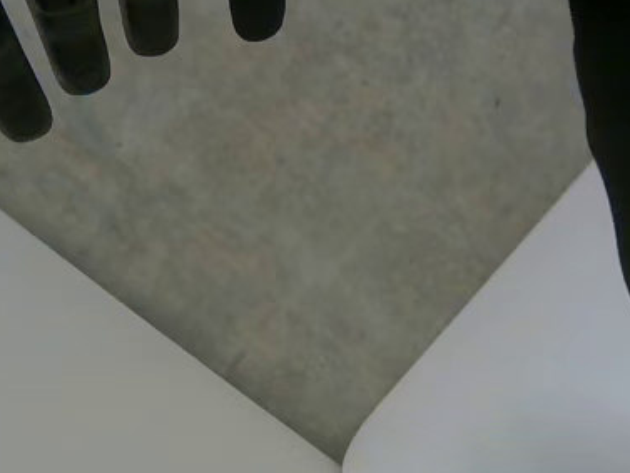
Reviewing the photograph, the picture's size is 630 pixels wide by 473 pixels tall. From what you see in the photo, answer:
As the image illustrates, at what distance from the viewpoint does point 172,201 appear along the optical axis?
607 mm

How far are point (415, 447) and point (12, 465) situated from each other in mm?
298

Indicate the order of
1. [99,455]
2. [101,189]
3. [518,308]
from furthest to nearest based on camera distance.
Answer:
[101,189] > [518,308] > [99,455]

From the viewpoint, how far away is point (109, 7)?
579mm

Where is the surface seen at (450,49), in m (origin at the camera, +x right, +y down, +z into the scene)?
(0.117, -0.163, 0.592)

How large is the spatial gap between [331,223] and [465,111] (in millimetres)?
154

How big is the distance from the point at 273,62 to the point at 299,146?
7.7cm

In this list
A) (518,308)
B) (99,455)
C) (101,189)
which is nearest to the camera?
(99,455)

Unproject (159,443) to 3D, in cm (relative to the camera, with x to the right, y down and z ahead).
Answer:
(-11.1, 14.8, 45.5)

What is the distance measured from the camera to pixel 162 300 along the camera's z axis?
0.621 m

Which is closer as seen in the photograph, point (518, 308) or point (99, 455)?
point (99, 455)

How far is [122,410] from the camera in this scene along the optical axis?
0.461 metres

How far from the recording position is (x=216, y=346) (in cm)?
62.8

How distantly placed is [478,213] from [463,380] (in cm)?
16.6

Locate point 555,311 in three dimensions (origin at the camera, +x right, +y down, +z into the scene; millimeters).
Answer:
(172, 54, 477)

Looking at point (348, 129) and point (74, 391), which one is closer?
point (74, 391)

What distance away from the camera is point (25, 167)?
60.0 centimetres

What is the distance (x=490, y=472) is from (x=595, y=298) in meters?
0.137

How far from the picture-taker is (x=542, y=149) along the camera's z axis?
23.85 inches

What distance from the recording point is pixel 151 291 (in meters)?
0.619

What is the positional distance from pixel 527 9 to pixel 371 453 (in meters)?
0.410

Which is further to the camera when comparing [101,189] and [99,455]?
[101,189]

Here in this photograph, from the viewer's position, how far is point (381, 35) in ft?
1.932
